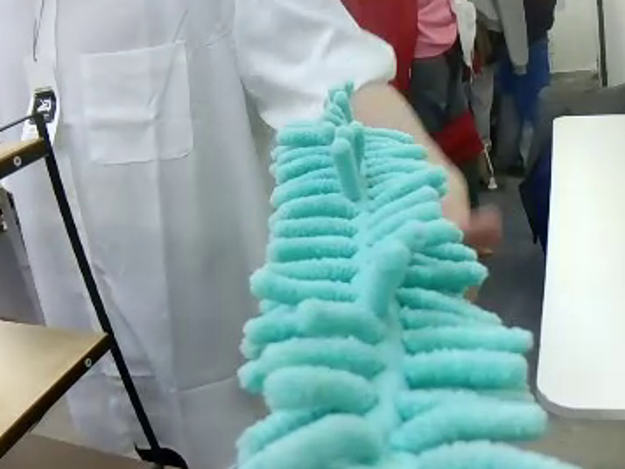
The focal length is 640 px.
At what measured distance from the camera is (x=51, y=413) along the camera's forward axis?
2251 millimetres

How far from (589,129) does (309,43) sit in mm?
1004

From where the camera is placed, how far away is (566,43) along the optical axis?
5.089m

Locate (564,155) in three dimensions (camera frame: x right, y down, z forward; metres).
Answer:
(0.523, -0.167, 1.241)

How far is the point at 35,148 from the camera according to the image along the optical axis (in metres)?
0.455

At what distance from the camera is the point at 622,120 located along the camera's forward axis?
55.53 inches

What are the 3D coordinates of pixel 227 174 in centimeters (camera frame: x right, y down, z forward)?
(-9.7, -6.8, 71.1)

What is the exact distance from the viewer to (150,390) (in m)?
0.799

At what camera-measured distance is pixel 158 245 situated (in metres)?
0.708

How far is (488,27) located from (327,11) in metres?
2.594

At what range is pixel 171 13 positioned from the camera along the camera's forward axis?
635 mm

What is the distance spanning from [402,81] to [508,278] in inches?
33.76

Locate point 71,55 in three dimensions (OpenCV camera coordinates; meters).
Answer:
(-0.271, -0.198, 0.652)

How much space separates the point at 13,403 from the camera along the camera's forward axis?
1.487ft

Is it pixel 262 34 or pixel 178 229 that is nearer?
pixel 262 34

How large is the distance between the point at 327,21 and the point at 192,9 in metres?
0.146

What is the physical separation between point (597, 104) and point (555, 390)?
173.3cm

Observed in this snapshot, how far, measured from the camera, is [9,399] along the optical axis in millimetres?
460

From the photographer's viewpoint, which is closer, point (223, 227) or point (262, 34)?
point (262, 34)

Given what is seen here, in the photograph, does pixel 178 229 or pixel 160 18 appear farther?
pixel 178 229

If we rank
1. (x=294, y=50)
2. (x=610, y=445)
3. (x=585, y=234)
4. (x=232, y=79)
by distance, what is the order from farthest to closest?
1. (x=610, y=445)
2. (x=585, y=234)
3. (x=232, y=79)
4. (x=294, y=50)

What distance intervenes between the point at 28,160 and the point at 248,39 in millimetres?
286

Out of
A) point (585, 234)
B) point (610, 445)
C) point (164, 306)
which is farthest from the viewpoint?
point (610, 445)
